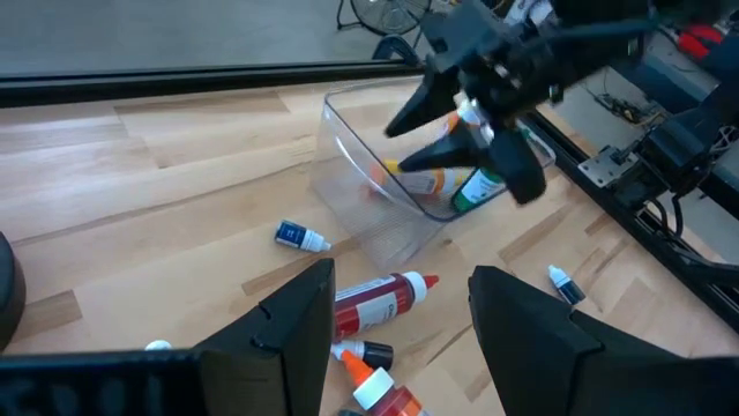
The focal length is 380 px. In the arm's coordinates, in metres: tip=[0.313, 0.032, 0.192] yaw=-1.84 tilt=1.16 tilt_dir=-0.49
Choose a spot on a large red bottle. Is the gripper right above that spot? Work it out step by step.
Large red bottle: pixel (375, 303)
Where the gripper would land: below the image
Offset right in the image ≈ 0.073 m
Offset up in the image ≈ 0.096 m
Image right, in the arm's axes = (cos(yaw), sin(yaw)) = (cos(-1.84), sin(-1.84)) = (-0.266, -0.964)
Image up, in the arm's axes = (-sin(yaw), cos(yaw)) = (0.964, -0.266)
Move = offset right × image right + offset up × image up = 0.073 × (-0.266, -0.964) + 0.096 × (0.964, -0.266) = (0.073, -0.096) m
Target = tip + move = (0.313, 0.032) + (0.073, -0.096) = (0.386, -0.064) m
Length of the move = √(0.073² + (-0.096)²) = 0.121 m
Lined up (within 0.02 m)? 0.121 ≥ 0.02, so no
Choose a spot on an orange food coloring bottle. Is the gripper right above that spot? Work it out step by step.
Orange food coloring bottle: pixel (426, 183)
Where the gripper would land: below the image
Offset right in the image ≈ 0.126 m
Offset up in the image ≈ 0.249 m
Image right, in the arm's axes = (cos(yaw), sin(yaw)) = (cos(-1.84), sin(-1.84)) = (-0.266, -0.964)
Image up, in the arm's axes = (-sin(yaw), cos(yaw)) = (0.964, -0.266)
Move = offset right × image right + offset up × image up = 0.126 × (-0.266, -0.964) + 0.249 × (0.964, -0.266) = (0.207, -0.188) m
Target = tip + move = (0.313, 0.032) + (0.207, -0.188) = (0.520, -0.156) m
Length of the move = √(0.207² + (-0.188)²) = 0.280 m
Lined up (within 0.02 m)? 0.280 ≥ 0.02, so no
